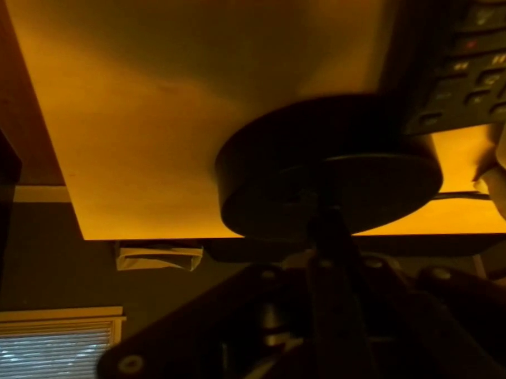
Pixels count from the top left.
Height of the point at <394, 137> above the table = 2.2 centimetres
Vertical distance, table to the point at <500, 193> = 2.2 centimetres
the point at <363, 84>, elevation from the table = 0.0 centimetres
